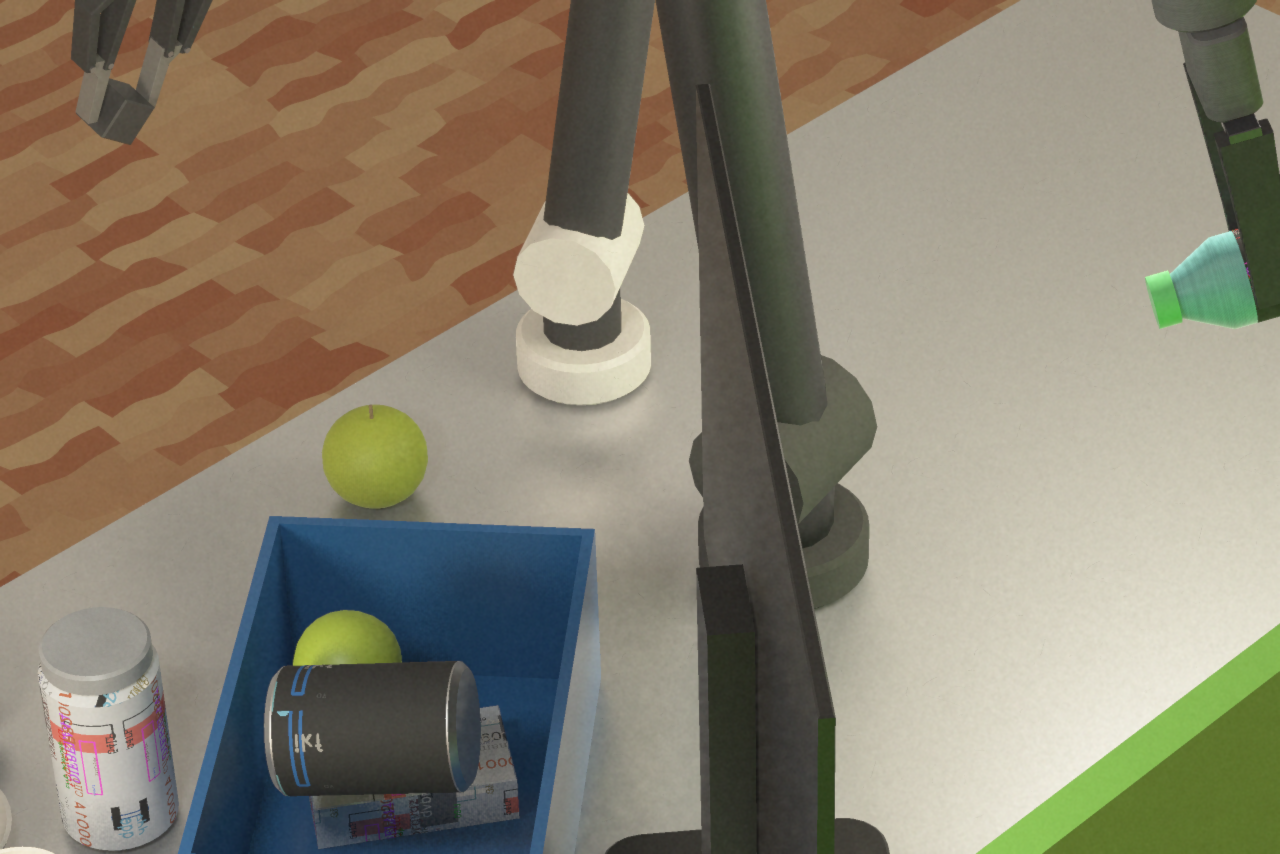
The segment joining the jar located at (107, 728) and the spot at pixel (699, 540) has a length of 1.4ft.
The jar located at (107, 728) lies at roughly 7.0ft from the camera.
The z-distance from the camera to the spot at pixel (684, 627) is 7.7ft.
The block located at (121, 113) has a depth from the camera of 8.2ft.
Measured from the camera, the bottle located at (1209, 288) is 6.6ft away.
From the viewpoint of this photo, the can located at (373, 728) is 6.7ft away.
Looking through the camera, the spot at pixel (699, 540) is about 7.8ft away.
